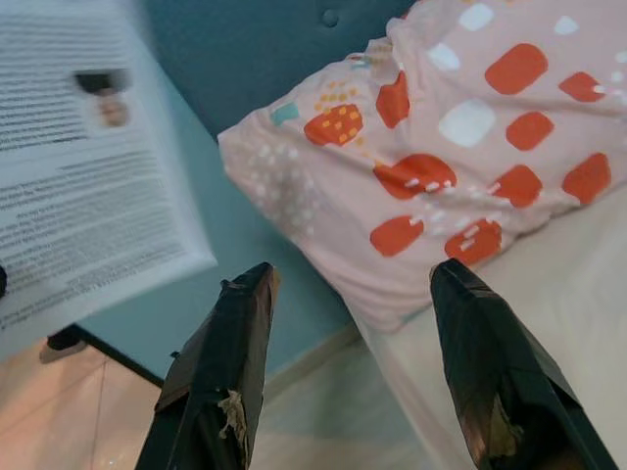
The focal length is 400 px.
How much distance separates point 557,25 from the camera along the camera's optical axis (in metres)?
0.419

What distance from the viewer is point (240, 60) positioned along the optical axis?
0.510 m

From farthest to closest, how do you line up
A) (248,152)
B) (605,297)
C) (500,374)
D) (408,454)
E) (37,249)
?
1. (408,454)
2. (248,152)
3. (605,297)
4. (37,249)
5. (500,374)

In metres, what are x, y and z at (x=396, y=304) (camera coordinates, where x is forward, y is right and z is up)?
(0.460, 0.094, -0.086)

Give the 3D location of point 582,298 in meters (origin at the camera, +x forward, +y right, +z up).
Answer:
(0.395, 0.267, -0.068)

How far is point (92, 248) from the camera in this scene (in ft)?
0.769

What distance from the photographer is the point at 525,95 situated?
1.347 ft

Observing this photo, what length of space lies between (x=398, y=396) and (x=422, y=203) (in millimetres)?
250

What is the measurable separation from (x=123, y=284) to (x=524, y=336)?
234 millimetres

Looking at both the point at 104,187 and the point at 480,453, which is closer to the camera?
the point at 480,453

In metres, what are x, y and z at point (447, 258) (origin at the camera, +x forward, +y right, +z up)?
(0.439, 0.147, -0.031)

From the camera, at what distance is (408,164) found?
42.0 centimetres

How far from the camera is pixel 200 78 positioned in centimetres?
50.9

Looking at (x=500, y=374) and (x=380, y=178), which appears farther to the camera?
(x=380, y=178)

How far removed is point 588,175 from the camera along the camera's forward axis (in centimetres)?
43.2

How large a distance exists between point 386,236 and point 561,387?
375 mm

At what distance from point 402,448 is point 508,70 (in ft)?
2.340

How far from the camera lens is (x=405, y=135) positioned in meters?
0.418

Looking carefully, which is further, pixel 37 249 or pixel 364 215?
pixel 364 215

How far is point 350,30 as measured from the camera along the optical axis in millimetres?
536

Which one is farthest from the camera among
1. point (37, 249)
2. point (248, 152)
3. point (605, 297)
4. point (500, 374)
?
point (248, 152)

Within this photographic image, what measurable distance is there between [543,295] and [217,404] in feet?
1.444

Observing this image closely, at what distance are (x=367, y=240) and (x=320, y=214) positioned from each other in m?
0.063
